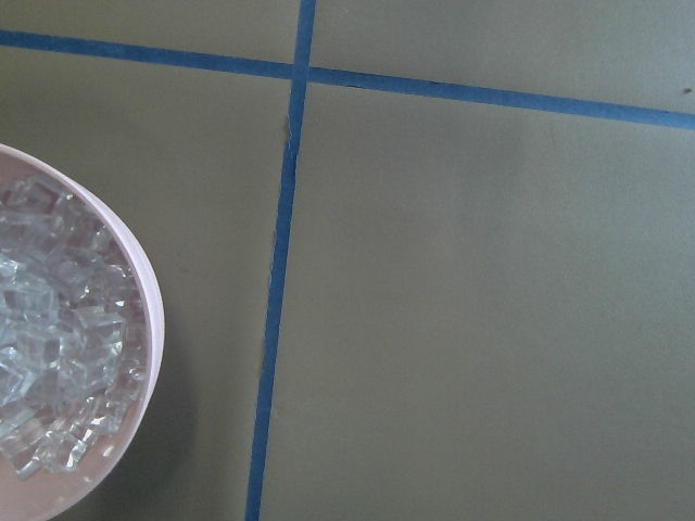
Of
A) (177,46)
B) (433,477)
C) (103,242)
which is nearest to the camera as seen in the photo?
(103,242)

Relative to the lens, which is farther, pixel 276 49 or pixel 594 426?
pixel 594 426

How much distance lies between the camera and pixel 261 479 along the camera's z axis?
350 mm

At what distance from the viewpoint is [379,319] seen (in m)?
0.345

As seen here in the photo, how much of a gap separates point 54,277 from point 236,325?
0.113 meters

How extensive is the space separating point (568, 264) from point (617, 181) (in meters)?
0.065

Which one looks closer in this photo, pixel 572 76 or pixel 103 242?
pixel 103 242

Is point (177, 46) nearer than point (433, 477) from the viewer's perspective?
Yes

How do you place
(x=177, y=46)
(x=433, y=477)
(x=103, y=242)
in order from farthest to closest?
(x=433, y=477) → (x=177, y=46) → (x=103, y=242)

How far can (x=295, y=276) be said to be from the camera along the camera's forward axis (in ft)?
1.121

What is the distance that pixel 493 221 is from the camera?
34.2 cm

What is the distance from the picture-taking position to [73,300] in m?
0.282

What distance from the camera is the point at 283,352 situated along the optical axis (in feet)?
1.132

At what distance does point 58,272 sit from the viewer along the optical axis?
0.280 metres

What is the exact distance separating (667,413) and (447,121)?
25.8 cm

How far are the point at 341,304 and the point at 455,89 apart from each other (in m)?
0.164

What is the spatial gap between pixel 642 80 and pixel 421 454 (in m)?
0.297

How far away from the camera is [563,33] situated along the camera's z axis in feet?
1.099

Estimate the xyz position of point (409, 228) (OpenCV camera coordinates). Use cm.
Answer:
(4.2, -2.1, 34.1)

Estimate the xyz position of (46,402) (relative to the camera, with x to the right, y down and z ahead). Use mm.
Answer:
(-177, 84, 293)

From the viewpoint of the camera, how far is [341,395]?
34.8 centimetres

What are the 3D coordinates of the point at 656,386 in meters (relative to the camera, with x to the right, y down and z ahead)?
(0.217, 0.091, 0.354)

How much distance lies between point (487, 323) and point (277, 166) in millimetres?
179
